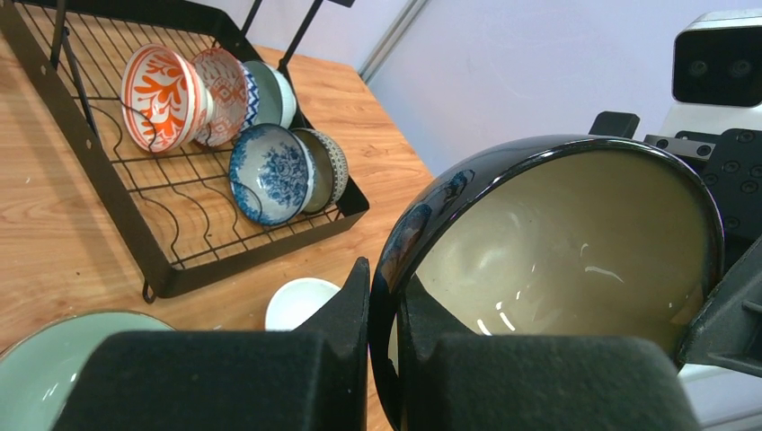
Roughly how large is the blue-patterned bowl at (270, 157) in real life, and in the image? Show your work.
True size ~ 11.9 cm
Edge pixels: (272, 124), (272, 224)
Size in the image = 224 - 124 = 100 px
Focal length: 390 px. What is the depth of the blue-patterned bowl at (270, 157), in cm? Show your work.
Distance = focal length * true size / size in the image = 390 * 11.9 / 100 = 46.4 cm
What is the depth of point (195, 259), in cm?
40.6
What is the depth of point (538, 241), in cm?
14.9
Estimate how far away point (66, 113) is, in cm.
36.6
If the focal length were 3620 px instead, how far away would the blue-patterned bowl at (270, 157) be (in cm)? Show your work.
Distance = focal length * true size / size in the image = 3620 * 11.9 / 100 = 430.8 cm
